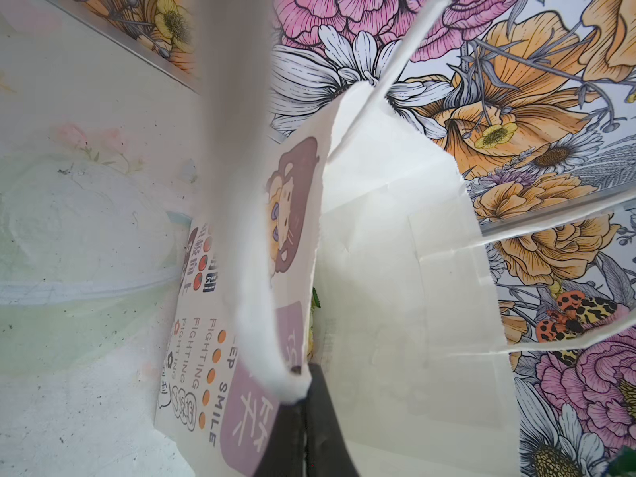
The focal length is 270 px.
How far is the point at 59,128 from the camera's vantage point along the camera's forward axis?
26.5 cm

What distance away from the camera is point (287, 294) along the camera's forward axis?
10.8 centimetres

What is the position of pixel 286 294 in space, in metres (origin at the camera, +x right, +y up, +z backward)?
(-0.013, -0.021, -0.108)

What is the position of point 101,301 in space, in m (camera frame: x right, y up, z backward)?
(-0.213, -0.057, -0.255)

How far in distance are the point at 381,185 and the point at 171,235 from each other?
0.25 metres

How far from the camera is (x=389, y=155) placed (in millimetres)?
201

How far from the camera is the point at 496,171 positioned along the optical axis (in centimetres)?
57.8

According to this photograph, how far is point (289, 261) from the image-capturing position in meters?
0.12

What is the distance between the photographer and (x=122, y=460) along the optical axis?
239mm

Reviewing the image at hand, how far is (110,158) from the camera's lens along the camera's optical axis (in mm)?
290

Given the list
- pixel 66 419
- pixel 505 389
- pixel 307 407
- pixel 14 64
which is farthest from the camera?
pixel 14 64

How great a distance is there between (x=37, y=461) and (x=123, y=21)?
0.46 metres

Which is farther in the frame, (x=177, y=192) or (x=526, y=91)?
(x=526, y=91)

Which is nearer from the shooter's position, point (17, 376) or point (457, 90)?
point (17, 376)

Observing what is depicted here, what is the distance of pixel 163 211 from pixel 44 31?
222 mm

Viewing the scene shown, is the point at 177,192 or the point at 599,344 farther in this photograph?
the point at 599,344

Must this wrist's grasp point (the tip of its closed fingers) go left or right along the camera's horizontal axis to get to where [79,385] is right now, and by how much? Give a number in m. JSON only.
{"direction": "left", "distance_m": 0.206}

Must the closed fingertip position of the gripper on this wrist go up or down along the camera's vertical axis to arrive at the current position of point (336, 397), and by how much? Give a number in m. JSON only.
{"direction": "down", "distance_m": 0.104}

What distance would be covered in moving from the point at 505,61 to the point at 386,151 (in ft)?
1.07

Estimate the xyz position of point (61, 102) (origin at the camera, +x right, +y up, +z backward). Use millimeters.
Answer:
(-277, 137, -272)

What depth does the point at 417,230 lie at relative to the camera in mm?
247

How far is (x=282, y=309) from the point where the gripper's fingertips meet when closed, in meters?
0.03

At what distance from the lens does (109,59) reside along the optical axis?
1.034ft

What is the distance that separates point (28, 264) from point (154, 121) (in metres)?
0.20

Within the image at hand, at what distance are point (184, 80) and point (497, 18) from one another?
0.43 m

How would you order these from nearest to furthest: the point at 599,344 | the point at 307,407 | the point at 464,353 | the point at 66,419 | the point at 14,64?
the point at 307,407, the point at 464,353, the point at 66,419, the point at 14,64, the point at 599,344

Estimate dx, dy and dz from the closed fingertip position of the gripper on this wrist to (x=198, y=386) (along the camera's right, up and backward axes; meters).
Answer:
(-0.081, -0.051, -0.095)
